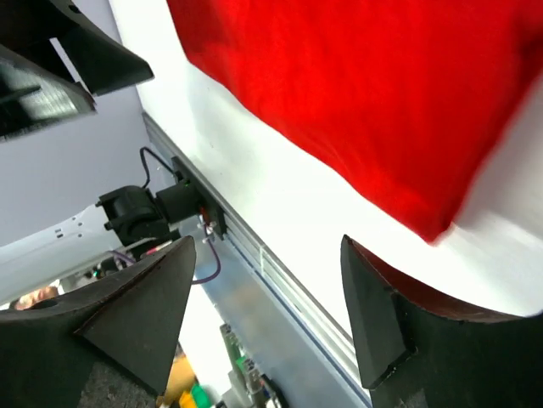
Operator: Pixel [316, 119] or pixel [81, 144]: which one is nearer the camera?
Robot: pixel [316, 119]
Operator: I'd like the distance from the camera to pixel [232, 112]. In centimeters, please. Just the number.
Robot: 33.7
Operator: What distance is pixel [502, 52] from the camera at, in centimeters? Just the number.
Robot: 10.7
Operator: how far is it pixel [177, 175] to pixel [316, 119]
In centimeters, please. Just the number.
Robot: 47.6
